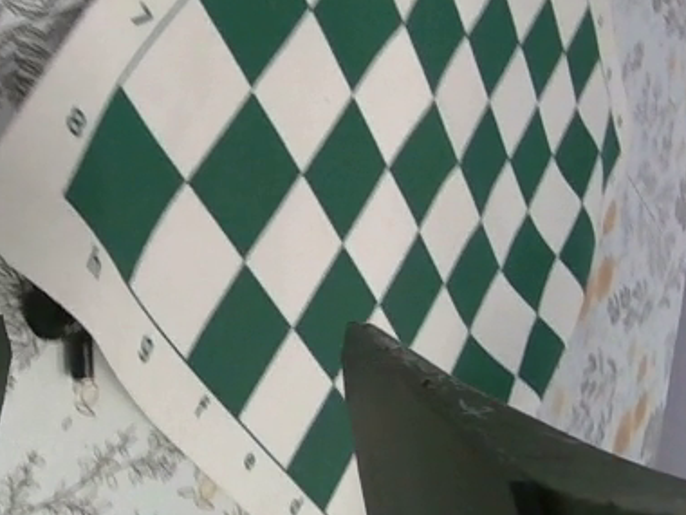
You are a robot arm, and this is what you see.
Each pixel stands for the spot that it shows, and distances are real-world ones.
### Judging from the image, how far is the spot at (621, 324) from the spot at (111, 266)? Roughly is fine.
46 cm

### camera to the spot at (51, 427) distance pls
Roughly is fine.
19 cm

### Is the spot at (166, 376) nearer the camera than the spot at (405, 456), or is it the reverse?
The spot at (405, 456)

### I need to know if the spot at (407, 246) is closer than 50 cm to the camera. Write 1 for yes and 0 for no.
1

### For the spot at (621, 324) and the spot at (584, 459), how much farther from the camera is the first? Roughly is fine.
49 cm

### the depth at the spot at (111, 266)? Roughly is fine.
19 cm

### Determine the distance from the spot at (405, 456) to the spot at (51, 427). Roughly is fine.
11 cm

